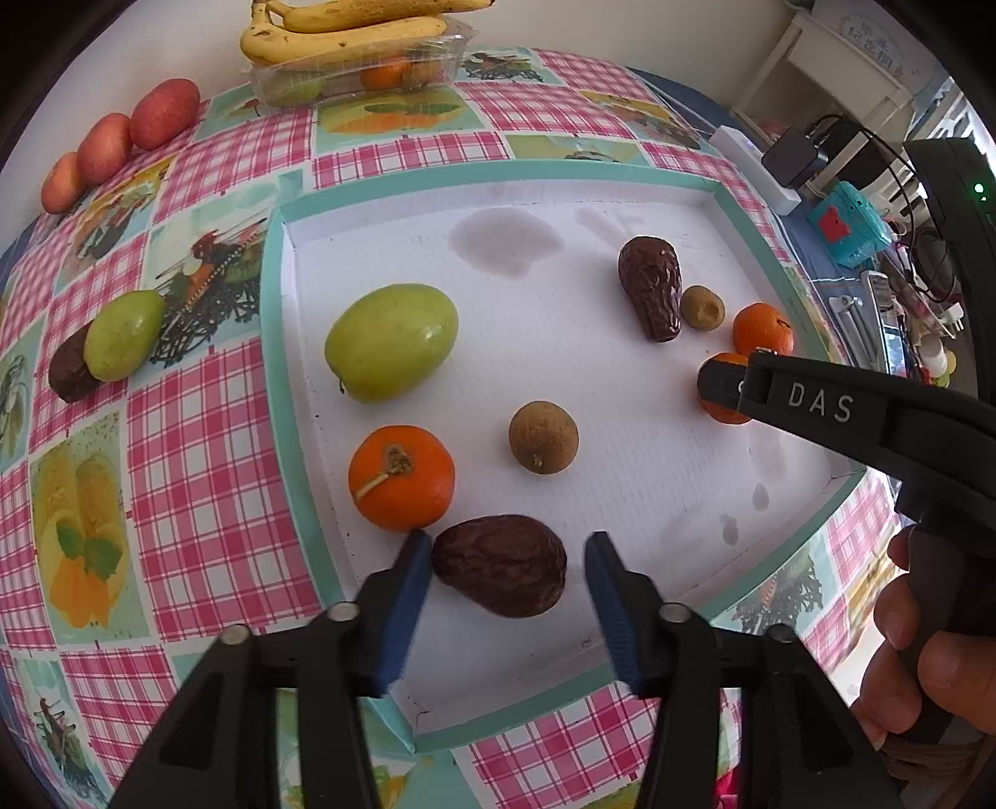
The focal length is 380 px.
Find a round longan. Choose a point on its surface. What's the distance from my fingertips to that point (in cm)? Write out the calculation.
Where the fingertips would meet: at (503, 537), depth ≈ 13.1 cm
Round longan: at (543, 436), depth ≈ 12.8 cm
Ahead = object depth - fingertip depth = 12.8 - 13.1 = -0.3 cm
Right of the fingertips ≈ 1.3 cm
Down from the fingertips ≈ -3.5 cm
Distance = sqrt(ahead^2 + right^2 + down^2) = sqrt((-0.3)^2 + 1.3^2 + (-3.5)^2) = 3.7 cm
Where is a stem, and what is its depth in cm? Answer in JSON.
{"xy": [373, 483], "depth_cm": 10.5}
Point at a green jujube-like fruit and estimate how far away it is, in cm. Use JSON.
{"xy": [392, 340], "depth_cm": 11.1}
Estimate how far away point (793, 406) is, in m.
0.069
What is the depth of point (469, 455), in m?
0.142
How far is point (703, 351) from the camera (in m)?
0.178
